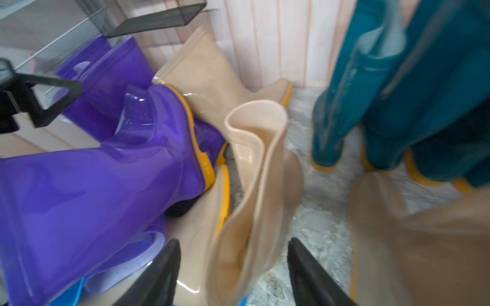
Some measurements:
The purple rain boot seen at (123, 68) vs. the beige boot seen at (199, 72): which is closer to the gripper fingertips?

The beige boot.

Quick one: is the gripper right or left of the dark teal rain boot seen at (373, 46) in the frame?

Left.

Taking the dark teal rain boot seen at (373, 46) as the reference, is the purple rain boot seen at (123, 68) closer or farther from the camera's point of view?

Farther.

